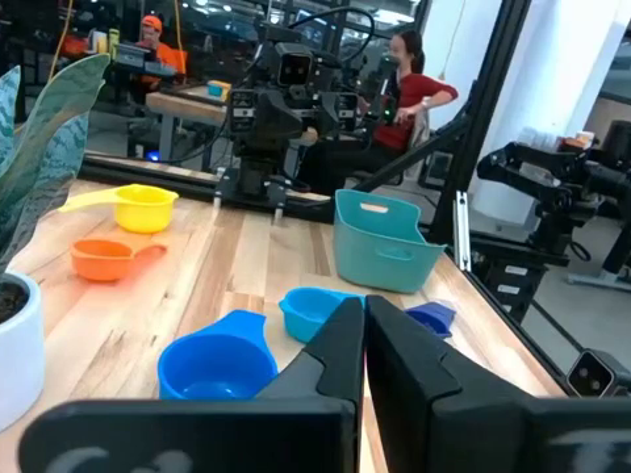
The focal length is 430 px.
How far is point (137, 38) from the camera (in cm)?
358.6
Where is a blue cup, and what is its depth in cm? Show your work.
Pixel: (216, 361)
Opposite edges: (161, 357), (272, 353)
Span in pixels = √((272 - 161)² + (357 - 353)²) = 111 px
Real span ≈ 7.7 cm
Distance from the camera = focal length · real span / span in pixels = 430 · 7.7 / 111 = 29.8 cm
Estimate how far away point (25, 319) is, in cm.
25.9
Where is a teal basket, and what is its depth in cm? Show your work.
Pixel: (385, 256)
Opposite edges: (333, 233), (441, 253)
Span in pixels = √((441 - 333)² + (253 - 233)²) = 110 px
Real span ≈ 14.0 cm
Distance from the camera = focal length · real span / span in pixels = 430 · 14.0 / 110 = 54.7 cm
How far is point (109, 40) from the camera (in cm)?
329.9
